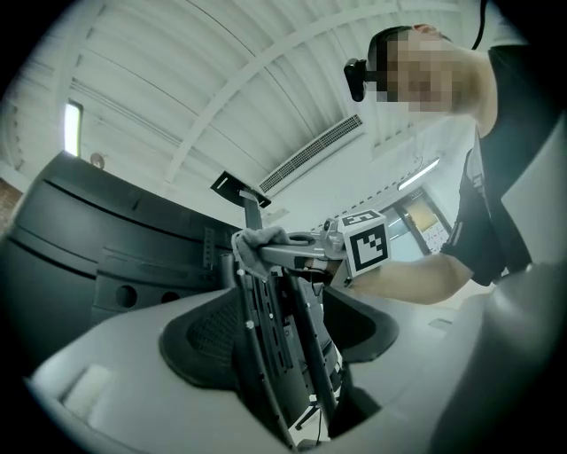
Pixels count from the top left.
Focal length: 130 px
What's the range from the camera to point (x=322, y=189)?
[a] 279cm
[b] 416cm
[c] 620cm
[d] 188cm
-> [d]
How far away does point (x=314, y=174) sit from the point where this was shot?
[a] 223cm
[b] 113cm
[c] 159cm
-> [c]
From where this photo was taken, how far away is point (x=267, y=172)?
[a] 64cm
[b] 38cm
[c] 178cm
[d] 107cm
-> [c]
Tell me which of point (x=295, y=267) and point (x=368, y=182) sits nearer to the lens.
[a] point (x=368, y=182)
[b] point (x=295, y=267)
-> [b]
